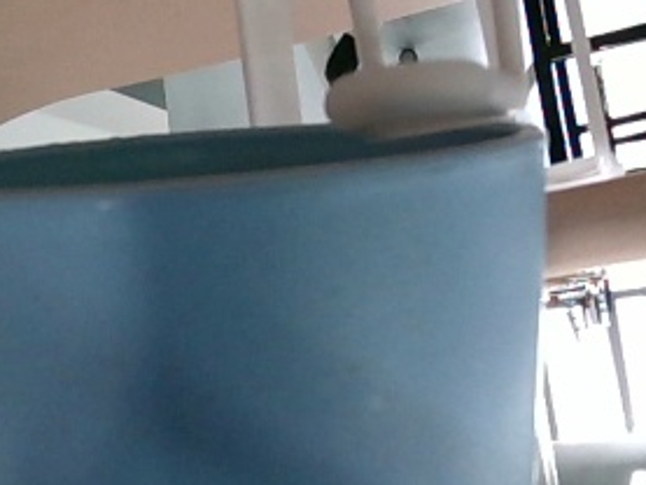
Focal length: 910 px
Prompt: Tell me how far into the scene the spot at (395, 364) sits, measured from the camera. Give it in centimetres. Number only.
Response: 8.0

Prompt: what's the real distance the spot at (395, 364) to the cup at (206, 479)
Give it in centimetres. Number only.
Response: 1.9

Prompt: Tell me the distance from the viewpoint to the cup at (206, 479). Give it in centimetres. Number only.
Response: 7.9

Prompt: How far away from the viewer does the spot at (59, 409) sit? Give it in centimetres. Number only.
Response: 7.7

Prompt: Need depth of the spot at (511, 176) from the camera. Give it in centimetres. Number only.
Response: 8.4

